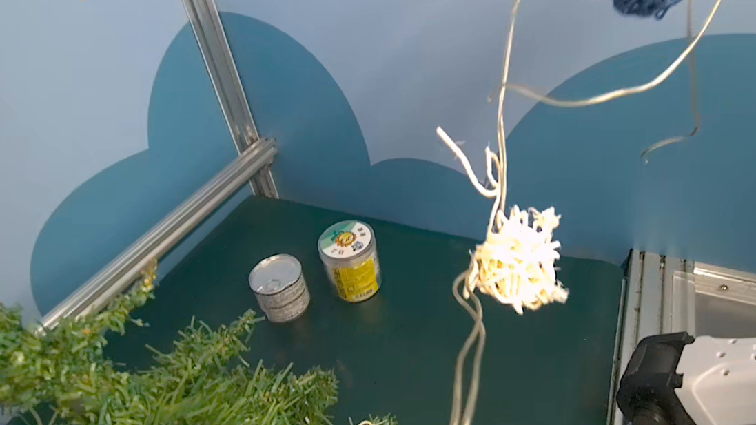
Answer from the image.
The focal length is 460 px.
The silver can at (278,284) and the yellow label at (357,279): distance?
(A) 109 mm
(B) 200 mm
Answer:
(A)
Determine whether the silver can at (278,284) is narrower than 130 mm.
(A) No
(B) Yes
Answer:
(B)
